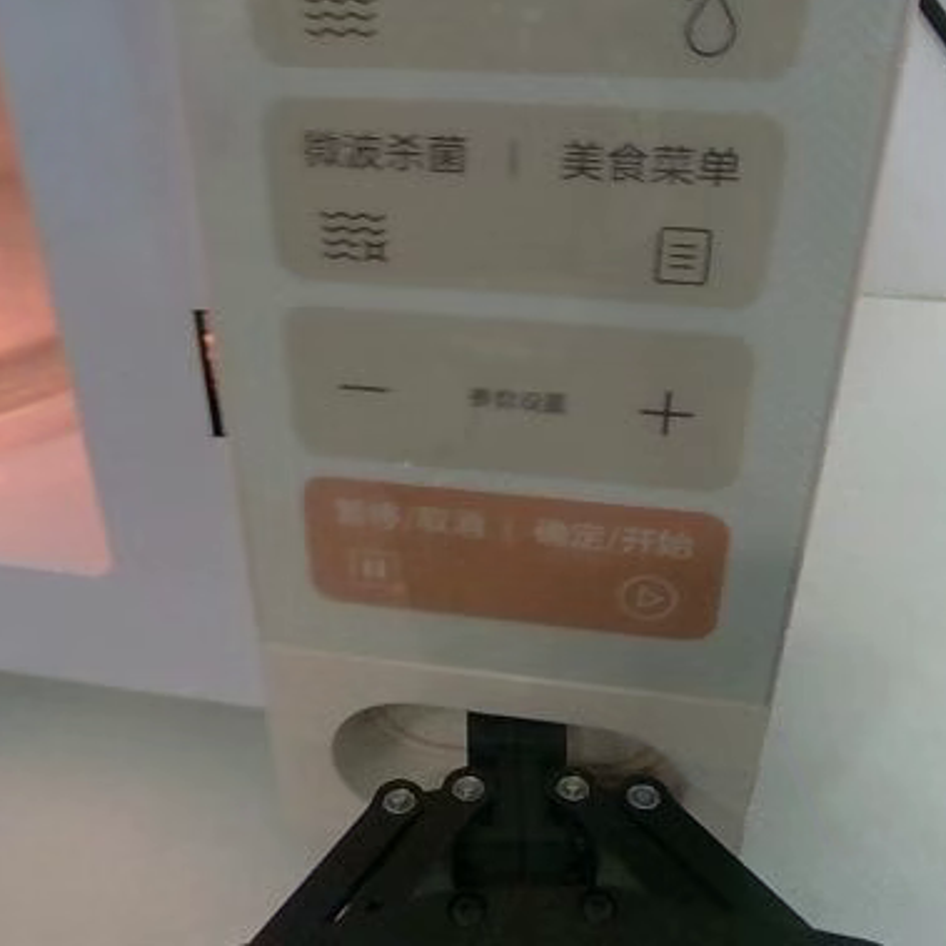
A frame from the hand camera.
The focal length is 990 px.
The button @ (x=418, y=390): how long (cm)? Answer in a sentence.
It's about 5.7 centimeters long.
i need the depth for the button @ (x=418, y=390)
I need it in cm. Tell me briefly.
Close to 12.5 centimeters.
